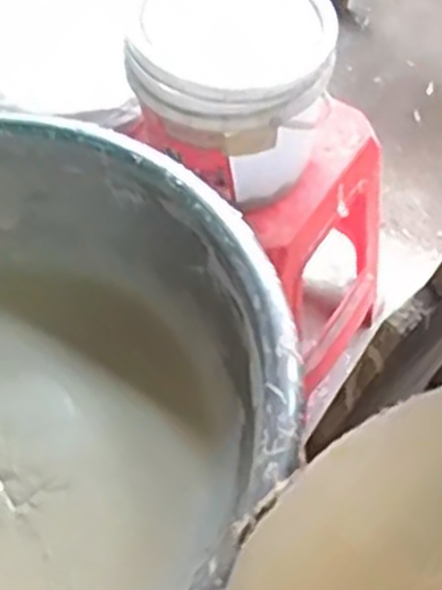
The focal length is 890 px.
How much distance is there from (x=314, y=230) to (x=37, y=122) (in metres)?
0.43

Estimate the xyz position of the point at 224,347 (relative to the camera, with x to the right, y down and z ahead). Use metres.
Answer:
(0.003, 0.051, 0.867)

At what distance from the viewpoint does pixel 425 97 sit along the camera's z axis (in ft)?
6.19

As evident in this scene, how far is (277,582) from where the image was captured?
473 mm

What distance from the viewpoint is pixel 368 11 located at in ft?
6.67

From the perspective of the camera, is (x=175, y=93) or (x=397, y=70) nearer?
(x=175, y=93)

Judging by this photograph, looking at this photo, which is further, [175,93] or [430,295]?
[175,93]

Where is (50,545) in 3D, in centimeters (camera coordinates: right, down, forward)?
(-15.9, 23.4, 83.8)

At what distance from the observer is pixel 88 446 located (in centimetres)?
89.2

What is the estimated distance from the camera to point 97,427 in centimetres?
91.4

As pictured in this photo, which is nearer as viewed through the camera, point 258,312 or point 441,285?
point 441,285

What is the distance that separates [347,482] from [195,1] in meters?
0.71

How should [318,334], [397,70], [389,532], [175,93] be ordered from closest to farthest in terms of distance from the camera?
[389,532]
[175,93]
[318,334]
[397,70]

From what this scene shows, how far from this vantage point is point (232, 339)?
0.85 meters

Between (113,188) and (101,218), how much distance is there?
0.05 metres

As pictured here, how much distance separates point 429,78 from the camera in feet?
6.26

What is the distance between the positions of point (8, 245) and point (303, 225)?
0.37 metres

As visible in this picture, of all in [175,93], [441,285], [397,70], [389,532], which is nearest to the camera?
[389,532]

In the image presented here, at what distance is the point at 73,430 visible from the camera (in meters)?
0.90

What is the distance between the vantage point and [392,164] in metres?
1.80

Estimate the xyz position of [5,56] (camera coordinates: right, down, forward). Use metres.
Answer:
(-0.332, -0.370, 1.376)

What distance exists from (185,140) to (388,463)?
581 mm

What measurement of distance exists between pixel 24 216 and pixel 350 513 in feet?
1.88
